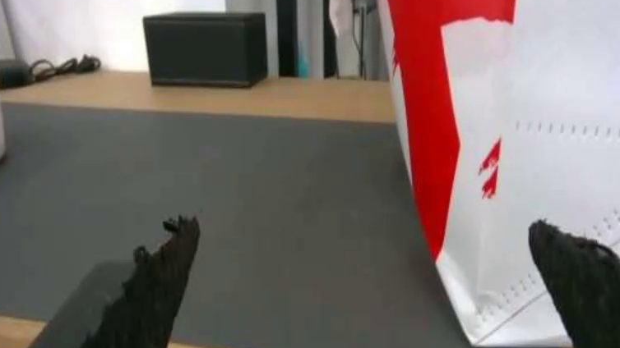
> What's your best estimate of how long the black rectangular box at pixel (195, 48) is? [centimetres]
22.2 cm.
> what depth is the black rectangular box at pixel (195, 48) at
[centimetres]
74.0 cm.
